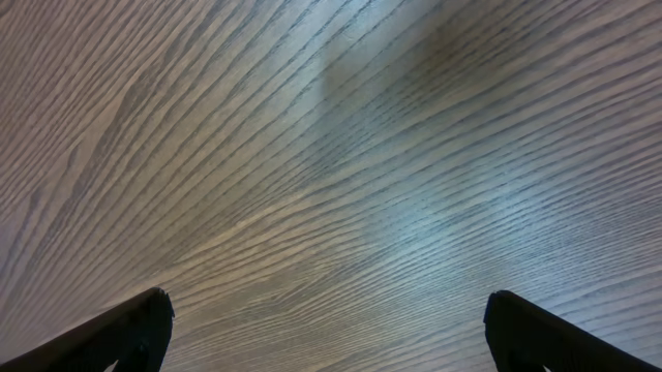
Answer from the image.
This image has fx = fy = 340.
### is the camera less than 100 millimeters away from the spot at pixel [267, 209]
True or false?
false

### is the camera less than 100 millimeters away from the spot at pixel [488, 30]
True or false?
false

### is the camera less than 500 millimeters away from the spot at pixel [191, 199]
True or false?
true

